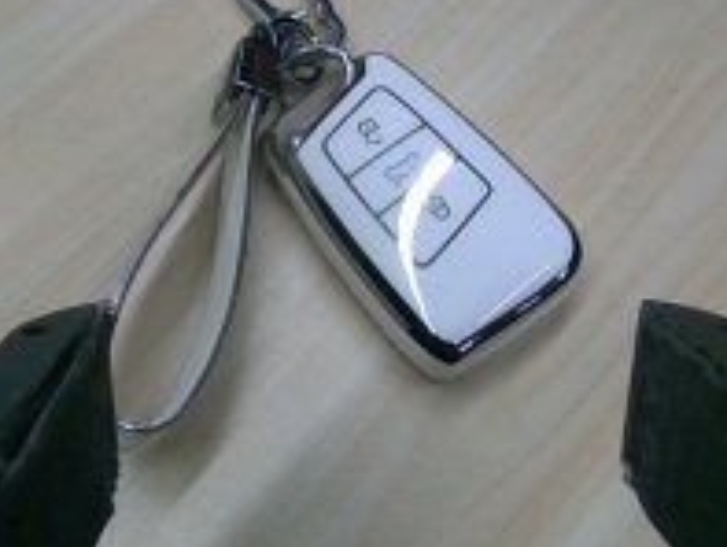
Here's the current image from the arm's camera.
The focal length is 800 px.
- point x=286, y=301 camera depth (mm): 162
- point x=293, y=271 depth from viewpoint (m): 0.165
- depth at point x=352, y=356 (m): 0.157
